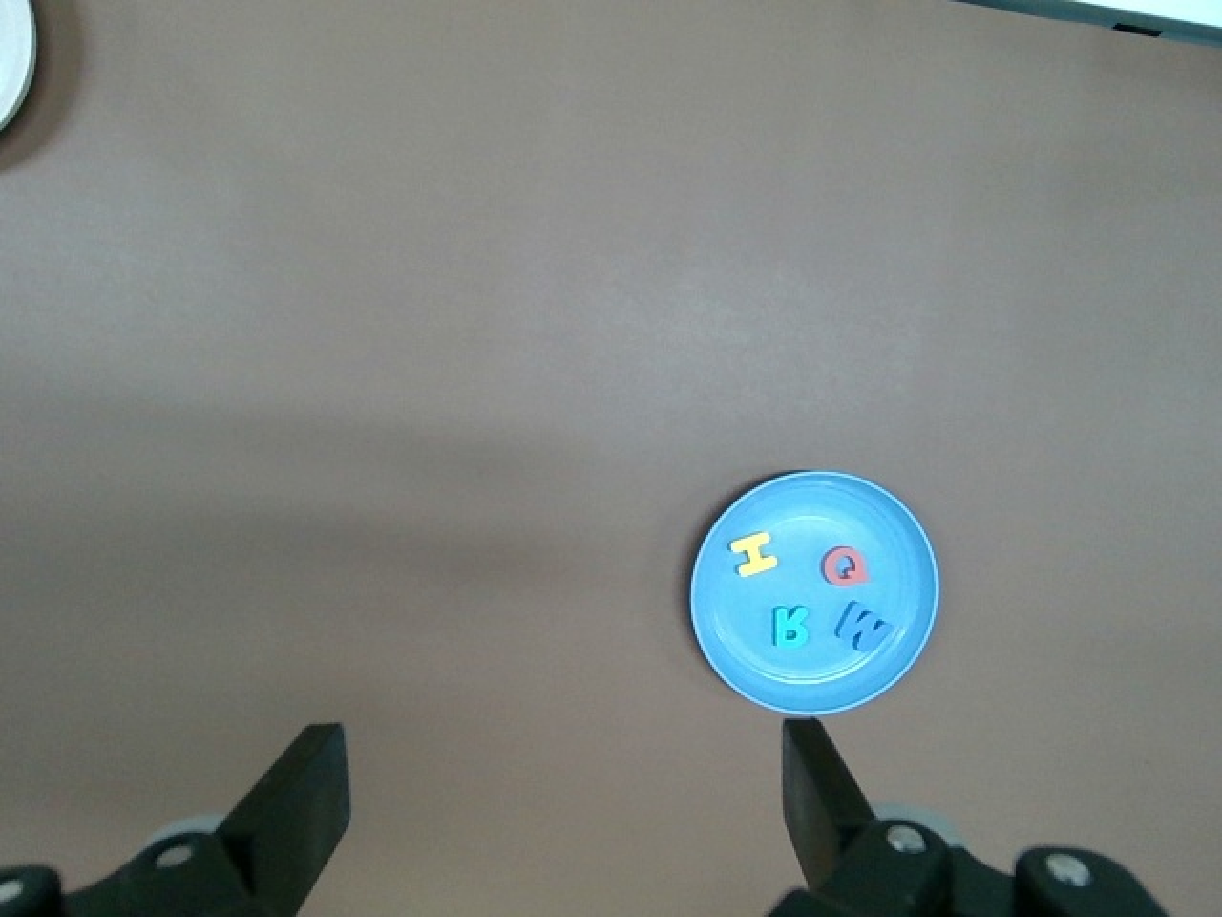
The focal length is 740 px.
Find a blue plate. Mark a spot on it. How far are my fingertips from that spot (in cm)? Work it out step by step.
Where the fingertips would meet: at (566, 730), depth ≈ 16.4 cm
Blue plate: at (816, 572), depth ≈ 59.7 cm
Ahead = object depth − fingertip depth = 59.7 − 16.4 = 43.3 cm
Right of the fingertips ≈ 17.3 cm
Down from the fingertips ≈ 3.0 cm
Total distance = √(ahead² + right² + down²) = √(43.3² + 17.3² + 3.0²) = 46.7 cm
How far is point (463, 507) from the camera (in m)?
0.589
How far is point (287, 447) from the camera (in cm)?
58.0
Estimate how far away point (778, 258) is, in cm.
57.4
